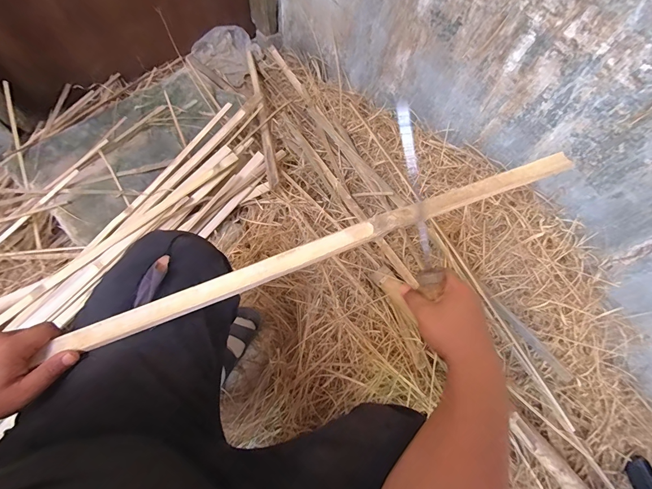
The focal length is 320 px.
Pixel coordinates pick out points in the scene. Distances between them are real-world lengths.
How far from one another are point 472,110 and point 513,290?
16.40 inches

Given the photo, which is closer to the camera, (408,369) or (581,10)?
(581,10)

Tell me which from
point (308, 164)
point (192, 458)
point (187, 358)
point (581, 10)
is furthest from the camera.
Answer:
point (308, 164)

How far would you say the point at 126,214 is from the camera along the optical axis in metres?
0.803

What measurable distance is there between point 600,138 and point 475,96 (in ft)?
0.844

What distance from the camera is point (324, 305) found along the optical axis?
723 mm

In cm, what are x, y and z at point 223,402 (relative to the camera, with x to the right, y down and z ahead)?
(-23.1, 35.7, 73.1)

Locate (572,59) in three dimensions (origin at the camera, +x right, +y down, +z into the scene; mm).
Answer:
(411, -308, 542)

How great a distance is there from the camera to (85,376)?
0.375 metres

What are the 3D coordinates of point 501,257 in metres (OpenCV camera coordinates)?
(0.388, 0.029, 0.718)

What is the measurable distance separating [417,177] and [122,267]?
68.1 cm

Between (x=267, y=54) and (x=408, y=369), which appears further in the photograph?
(x=267, y=54)

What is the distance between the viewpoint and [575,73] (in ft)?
1.801

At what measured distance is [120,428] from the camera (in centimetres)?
36.0

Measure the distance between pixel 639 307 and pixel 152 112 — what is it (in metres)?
1.261

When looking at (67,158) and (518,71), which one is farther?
(67,158)

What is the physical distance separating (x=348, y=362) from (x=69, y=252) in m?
0.730

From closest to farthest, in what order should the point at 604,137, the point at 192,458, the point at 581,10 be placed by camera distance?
the point at 192,458, the point at 581,10, the point at 604,137

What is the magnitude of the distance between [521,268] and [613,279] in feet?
0.547

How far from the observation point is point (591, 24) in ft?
1.637

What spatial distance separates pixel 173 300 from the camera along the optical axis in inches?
15.74

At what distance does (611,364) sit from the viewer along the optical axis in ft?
2.285

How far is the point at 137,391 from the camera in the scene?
37.7 centimetres
